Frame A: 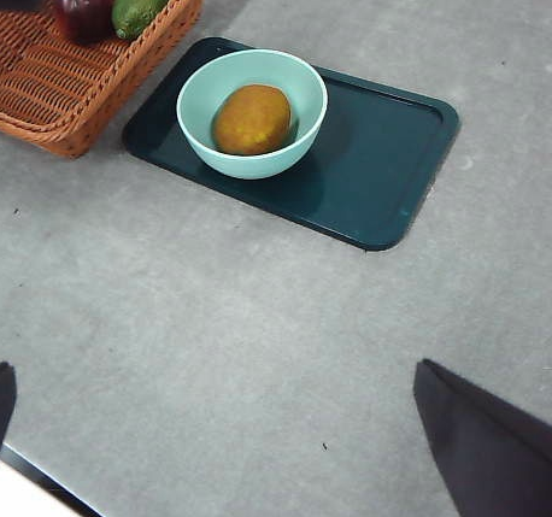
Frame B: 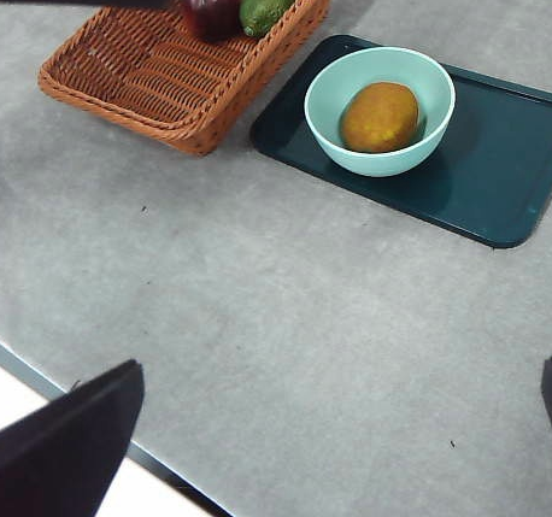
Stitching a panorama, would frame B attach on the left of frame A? Yes.
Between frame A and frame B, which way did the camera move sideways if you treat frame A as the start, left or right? Left.
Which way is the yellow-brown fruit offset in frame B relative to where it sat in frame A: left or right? Right.
